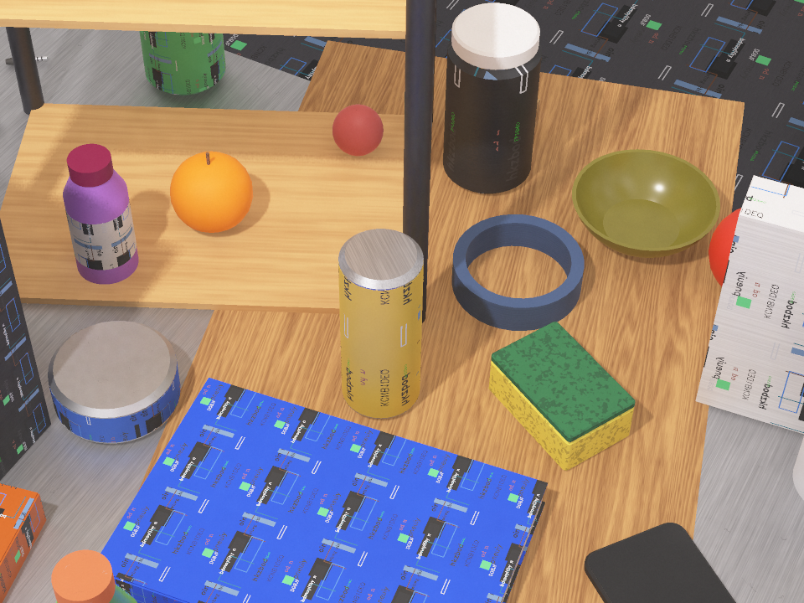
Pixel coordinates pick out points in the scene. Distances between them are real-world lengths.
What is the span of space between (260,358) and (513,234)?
8.38 inches

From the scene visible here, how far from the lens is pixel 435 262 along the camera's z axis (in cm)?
114.7

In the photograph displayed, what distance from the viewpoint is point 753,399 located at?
1.035 meters

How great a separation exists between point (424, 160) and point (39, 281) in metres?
0.314

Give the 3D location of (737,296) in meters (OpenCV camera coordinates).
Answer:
(0.210, -0.003, 0.976)

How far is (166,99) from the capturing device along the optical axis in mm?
1272

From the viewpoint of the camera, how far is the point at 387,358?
3.268ft

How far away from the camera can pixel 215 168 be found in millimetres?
1124

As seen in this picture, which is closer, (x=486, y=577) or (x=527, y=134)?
(x=486, y=577)

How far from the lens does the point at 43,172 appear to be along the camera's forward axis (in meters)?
1.201

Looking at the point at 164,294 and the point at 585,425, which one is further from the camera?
the point at 164,294

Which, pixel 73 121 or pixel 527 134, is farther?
pixel 73 121

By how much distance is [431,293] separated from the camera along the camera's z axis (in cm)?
112.6

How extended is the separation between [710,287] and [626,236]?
75mm

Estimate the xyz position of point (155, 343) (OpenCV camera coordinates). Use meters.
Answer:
(-0.165, 0.028, 1.044)

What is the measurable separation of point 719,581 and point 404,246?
0.927 ft

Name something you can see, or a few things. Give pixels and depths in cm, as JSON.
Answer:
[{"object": "book", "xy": [316, 513], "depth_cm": 96.7}, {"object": "sponge", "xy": [561, 395], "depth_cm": 101.4}]

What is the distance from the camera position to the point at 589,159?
1226 millimetres
